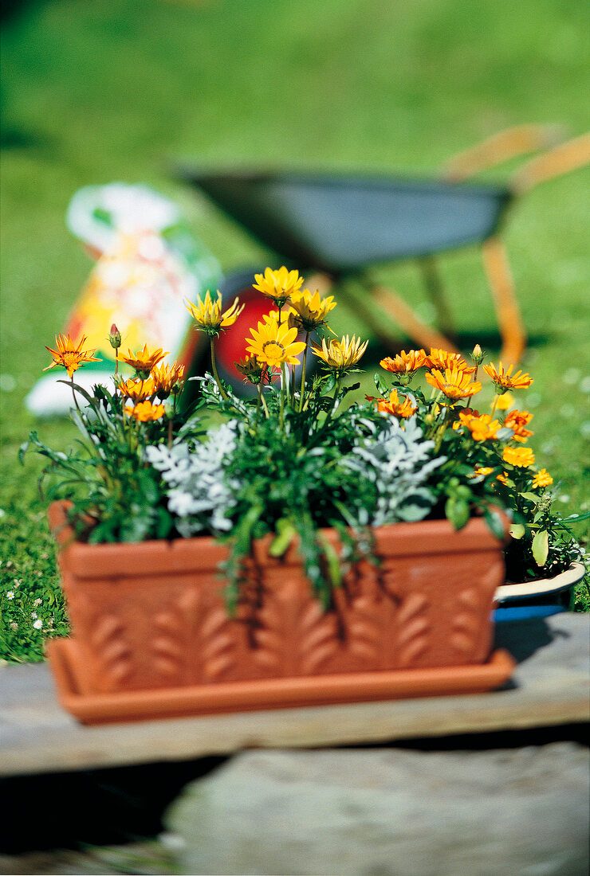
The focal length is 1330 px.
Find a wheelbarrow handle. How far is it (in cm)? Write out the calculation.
Location: (501, 149)
Edges: (442, 172), (562, 127)
Apparent span = sqrt((562 - 442)**2 + (172 - 127)**2) = 128 px
Actual span ~ 29.5 cm
Depth = focal length * actual span / apparent span = 1330 * 29.5 / 128 = 306.5 cm
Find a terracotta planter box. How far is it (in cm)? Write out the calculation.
Location: (273, 627)
Edges: (53, 644), (491, 609)
Apparent span = sqrt((491 - 53)**2 + (644 - 609)**2) = 439 px
Actual span ~ 43.4 cm
Depth = focal length * actual span / apparent span = 1330 * 43.4 / 439 = 131.5 cm
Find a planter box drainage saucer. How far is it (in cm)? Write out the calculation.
Location: (269, 691)
Edges: (59, 698), (508, 677)
Apparent span = sqrt((508 - 59)**2 + (698 - 677)**2) = 449 px
Actual span ~ 44.4 cm
Depth = focal length * actual span / apparent span = 1330 * 44.4 / 449 = 131.5 cm
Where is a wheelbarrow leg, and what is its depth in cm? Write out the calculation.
Location: (504, 300)
Edges: (492, 236), (517, 362)
Apparent span = sqrt((517 - 492)**2 + (362 - 236)**2) = 128 px
Actual span ~ 28.2 cm
Depth = focal length * actual span / apparent span = 1330 * 28.2 / 128 = 293.0 cm
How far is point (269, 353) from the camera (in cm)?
134.3
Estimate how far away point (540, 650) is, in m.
1.42
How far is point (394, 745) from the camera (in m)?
1.34
